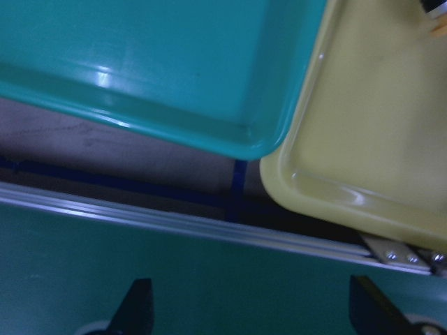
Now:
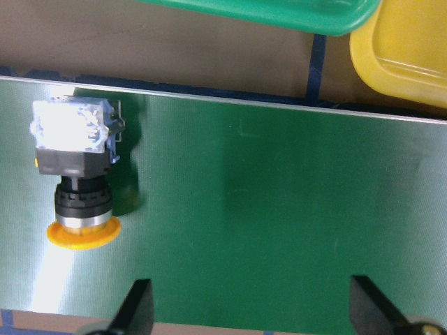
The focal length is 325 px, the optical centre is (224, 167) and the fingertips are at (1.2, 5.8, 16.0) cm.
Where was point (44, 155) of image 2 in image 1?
out of view
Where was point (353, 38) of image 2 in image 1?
[263, 163]
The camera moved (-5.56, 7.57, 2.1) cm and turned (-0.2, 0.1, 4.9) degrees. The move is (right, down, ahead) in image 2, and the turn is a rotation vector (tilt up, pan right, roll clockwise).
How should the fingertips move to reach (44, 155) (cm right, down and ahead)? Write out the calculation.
In image 1: out of view, so can't triangulate
Depth ≈ 16.0 cm
Right of the camera = (x − centre x) × depth / focal length = (44 − 224) × 16.0 / 325 = -8.9 cm
Down from the camera = (y − centre y) × depth / focal length = (155 − 167) × 16.0 / 325 = -0.6 cm
From the fingertips = (right, down, depth) − fingertips = (-8.9, -0.6, 16.0) − (1.2, 5.8, 16.0) = (-10.1, -6.4, 0.0) cm
Is that point where the fingertips would close? no
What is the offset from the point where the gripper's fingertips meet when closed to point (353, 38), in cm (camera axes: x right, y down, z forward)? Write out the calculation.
In image 1: (263, 163)
Lens distortion: small
With the camera's turn undone = (263, 163) rotated by (0.2, -0.1, -4.9) degrees = (262, 159)
Shift in y = 159 − 38 = 121 px
Pixels from centre = 159 − 167 = -8 px
Depth = (focal length × move down − pixels from centre × move ahead) / shift = (325 × 7.57 − (-8) × 2.1) / 121 = (2460.25 − (-16.8)) / 121 = 2477.05 / 121 = 20.5 cm
Right of the camera = (x − centre x) × depth / focal length = (353 − 224) × 20.5 / 325 = 8.1 cm
Down from the camera = (y − centre y) × depth / focal length = (38 − 167) × 20.5 / 325 = -8.1 cm
From the fingertips = (right, down, depth) − fingertips = (8.1, -8.1, 20.5) − (1.2, 5.8, 16.0) = (6.9, -13.9, 4.5) cm
Is that point where the fingertips would close? no
